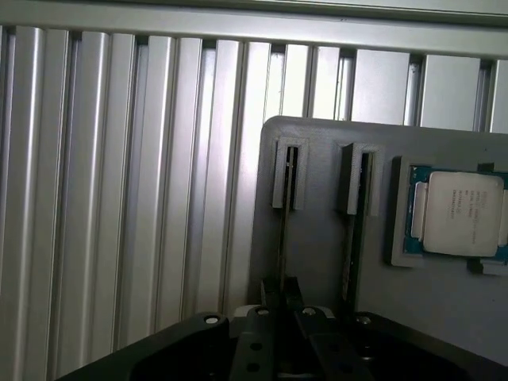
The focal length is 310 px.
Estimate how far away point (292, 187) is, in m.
0.16
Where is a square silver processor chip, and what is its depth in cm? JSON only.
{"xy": [464, 202], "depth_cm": 15.8}
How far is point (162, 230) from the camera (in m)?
0.18
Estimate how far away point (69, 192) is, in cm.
18.6
